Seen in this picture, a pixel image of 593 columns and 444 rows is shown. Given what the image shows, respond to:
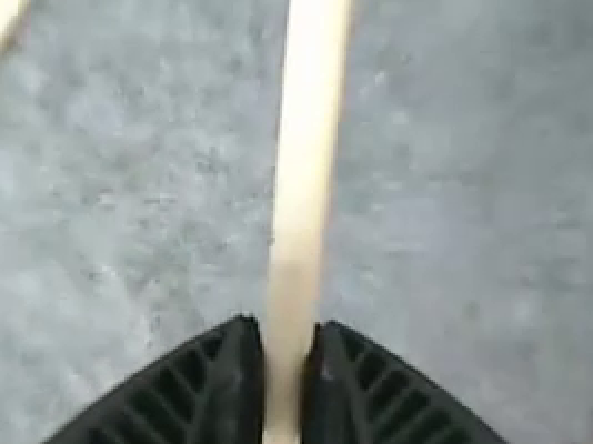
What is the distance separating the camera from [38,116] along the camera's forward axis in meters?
0.212

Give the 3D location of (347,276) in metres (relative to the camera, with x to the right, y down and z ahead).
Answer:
(0.011, 0.012, 0.220)

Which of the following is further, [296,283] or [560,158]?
[560,158]

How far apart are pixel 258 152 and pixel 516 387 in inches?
3.14

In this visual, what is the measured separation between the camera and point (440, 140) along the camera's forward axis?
21.3 cm

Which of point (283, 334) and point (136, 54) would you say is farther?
point (136, 54)

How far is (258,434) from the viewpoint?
0.432 feet

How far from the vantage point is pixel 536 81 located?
21.0 cm

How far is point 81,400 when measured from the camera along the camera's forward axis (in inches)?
8.96

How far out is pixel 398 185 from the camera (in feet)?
0.707

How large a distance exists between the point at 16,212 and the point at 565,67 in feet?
0.396

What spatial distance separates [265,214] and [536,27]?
0.070m

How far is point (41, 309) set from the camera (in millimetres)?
223

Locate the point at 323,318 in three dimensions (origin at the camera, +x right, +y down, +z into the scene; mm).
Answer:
(6, 21, 223)

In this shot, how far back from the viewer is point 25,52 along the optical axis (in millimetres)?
209

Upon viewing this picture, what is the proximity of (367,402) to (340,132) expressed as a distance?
0.102m

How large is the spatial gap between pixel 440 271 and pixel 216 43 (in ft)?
0.228

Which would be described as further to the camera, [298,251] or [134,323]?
[134,323]

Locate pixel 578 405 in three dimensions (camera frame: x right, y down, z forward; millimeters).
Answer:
(65, 42, 229)

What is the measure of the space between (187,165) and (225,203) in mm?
11

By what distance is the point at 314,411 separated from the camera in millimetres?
125
